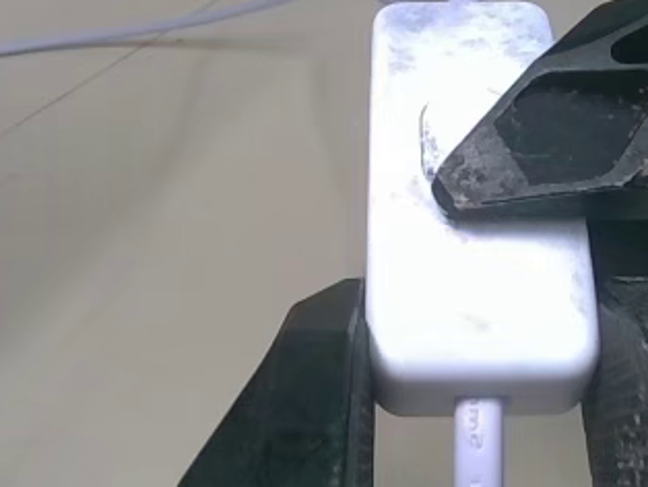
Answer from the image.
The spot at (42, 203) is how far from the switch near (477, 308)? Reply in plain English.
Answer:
Roughly 9.4 in in a straight line.
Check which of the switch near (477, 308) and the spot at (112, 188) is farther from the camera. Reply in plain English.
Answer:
It would be the spot at (112, 188).
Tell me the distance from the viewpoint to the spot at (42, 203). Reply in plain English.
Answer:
It's roughly 11.6 in from the lens.
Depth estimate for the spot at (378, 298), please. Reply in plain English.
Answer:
I'd estimate 3.5 in.
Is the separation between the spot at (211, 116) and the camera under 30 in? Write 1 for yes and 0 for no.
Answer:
1
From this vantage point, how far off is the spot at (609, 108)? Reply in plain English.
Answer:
I'd say 3.2 in.
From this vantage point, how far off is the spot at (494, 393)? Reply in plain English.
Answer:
Roughly 3.3 in from the viewpoint.
